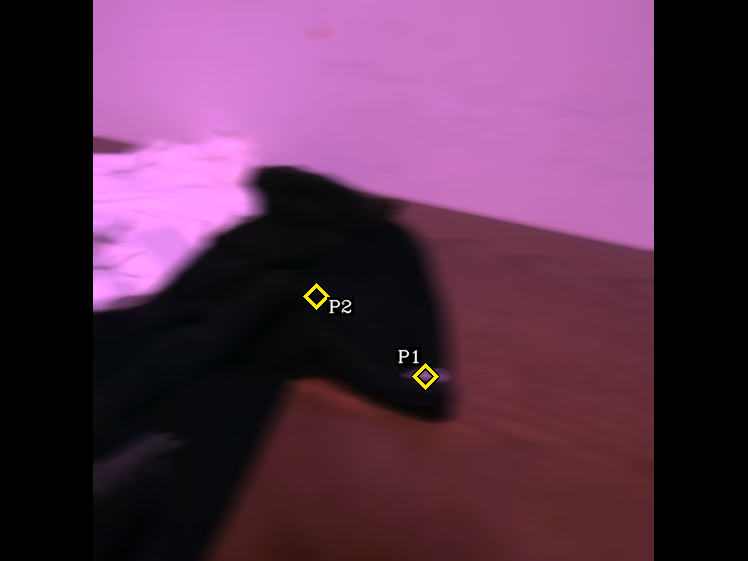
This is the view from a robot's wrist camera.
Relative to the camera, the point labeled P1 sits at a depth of 34.0 cm.
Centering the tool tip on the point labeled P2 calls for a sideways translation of 8.4 cm to the left.
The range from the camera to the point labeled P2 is 38.2 cm.
